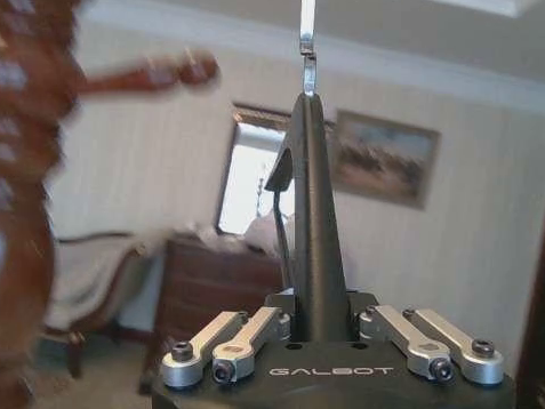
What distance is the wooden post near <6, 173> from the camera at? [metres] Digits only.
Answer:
0.35
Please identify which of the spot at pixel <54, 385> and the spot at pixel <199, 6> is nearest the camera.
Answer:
spot at pixel <54, 385>
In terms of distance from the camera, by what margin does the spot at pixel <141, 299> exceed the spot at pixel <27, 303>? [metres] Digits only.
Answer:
3.05
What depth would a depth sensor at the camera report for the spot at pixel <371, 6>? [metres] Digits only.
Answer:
2.64
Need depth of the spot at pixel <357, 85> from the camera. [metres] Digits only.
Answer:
3.38
